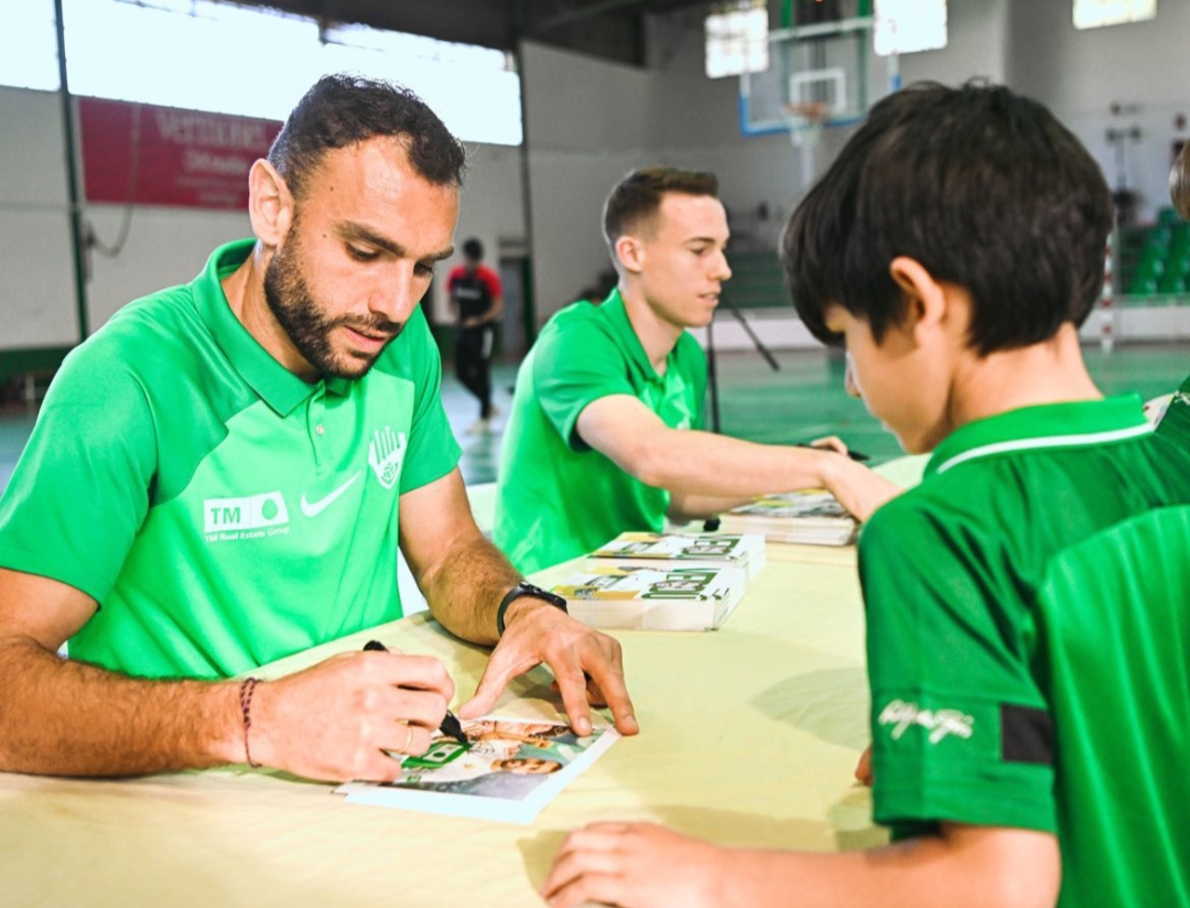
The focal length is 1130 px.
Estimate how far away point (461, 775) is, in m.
1.080
